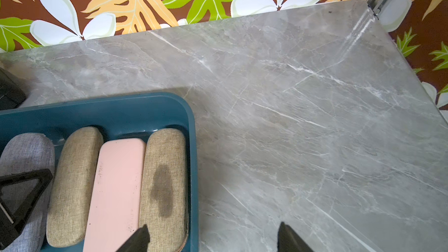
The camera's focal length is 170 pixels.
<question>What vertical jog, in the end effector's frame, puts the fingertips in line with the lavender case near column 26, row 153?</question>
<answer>down by 3.2 cm</answer>
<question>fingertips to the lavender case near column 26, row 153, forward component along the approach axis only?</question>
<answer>~14.2 cm</answer>
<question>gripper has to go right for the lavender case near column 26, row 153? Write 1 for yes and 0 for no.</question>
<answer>0</answer>
